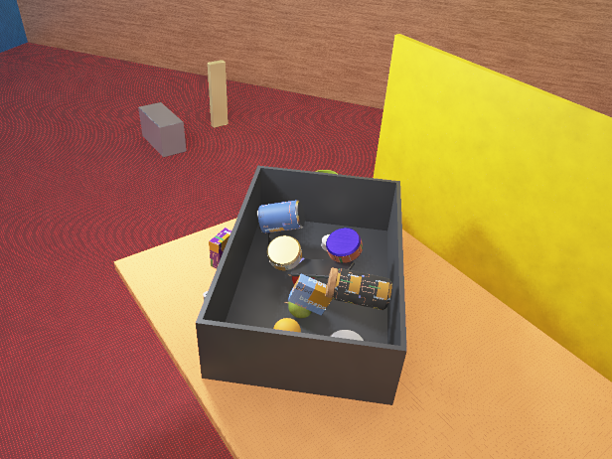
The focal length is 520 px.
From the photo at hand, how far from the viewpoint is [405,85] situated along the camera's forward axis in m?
1.580

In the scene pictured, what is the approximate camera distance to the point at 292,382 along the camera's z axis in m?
1.054

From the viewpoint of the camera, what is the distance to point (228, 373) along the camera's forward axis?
3.482 feet

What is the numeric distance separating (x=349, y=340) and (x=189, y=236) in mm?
665

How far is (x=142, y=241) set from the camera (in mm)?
2450

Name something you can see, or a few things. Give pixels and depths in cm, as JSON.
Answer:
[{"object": "jar", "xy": [359, 288], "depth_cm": 108.2}, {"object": "phone", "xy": [319, 267], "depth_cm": 123.9}, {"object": "box", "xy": [310, 294], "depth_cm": 114.4}, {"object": "can", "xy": [284, 252], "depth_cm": 127.0}]

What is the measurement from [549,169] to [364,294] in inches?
23.31

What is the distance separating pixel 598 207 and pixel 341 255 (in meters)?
0.611

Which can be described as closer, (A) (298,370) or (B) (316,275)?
(A) (298,370)

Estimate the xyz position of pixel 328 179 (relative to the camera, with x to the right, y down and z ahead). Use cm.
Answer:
(6.2, -14.0, 144.3)

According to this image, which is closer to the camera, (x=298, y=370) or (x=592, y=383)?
(x=298, y=370)

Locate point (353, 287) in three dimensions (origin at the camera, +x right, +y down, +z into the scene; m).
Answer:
(0.099, 0.122, 1.082)

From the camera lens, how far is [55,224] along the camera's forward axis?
2524mm

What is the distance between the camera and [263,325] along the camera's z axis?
1.205 metres

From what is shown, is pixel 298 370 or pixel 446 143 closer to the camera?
pixel 298 370

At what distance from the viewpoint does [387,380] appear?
101.0cm

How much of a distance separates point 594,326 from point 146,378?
1436 millimetres

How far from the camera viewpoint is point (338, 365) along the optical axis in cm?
100.2
